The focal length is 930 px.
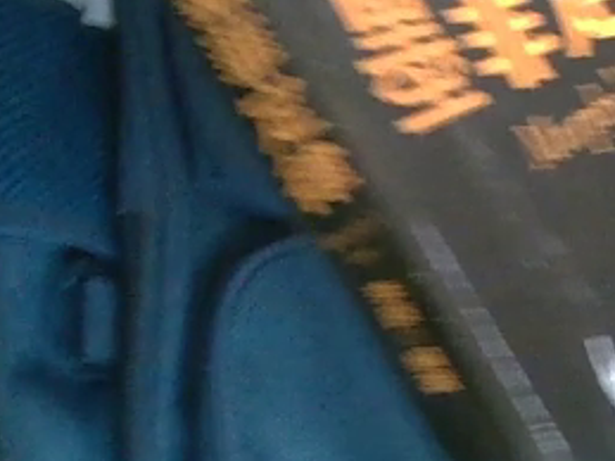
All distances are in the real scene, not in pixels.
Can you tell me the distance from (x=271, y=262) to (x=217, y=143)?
42mm

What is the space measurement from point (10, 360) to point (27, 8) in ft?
0.333

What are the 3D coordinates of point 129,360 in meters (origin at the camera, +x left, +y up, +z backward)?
(0.051, -0.038, -0.279)

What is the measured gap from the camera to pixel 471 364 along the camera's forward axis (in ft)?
0.436

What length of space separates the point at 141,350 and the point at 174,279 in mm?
23

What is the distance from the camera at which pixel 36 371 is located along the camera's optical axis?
27.1 centimetres

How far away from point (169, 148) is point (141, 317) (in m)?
0.053

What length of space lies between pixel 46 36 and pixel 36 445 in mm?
117

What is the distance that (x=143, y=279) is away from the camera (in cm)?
28.3

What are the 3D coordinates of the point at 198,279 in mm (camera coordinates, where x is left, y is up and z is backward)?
(32, -15, -290)

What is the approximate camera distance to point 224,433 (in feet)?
0.891

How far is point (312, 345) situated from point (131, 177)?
7.5 cm

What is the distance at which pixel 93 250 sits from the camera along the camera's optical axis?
283 mm

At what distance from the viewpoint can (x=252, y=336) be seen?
28.5 cm

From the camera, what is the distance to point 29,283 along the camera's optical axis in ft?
0.896

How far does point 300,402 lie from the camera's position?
0.935 feet

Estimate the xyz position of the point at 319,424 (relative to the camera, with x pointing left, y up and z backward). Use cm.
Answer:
(-0.4, -6.0, -28.6)

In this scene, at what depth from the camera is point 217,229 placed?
29.8 cm
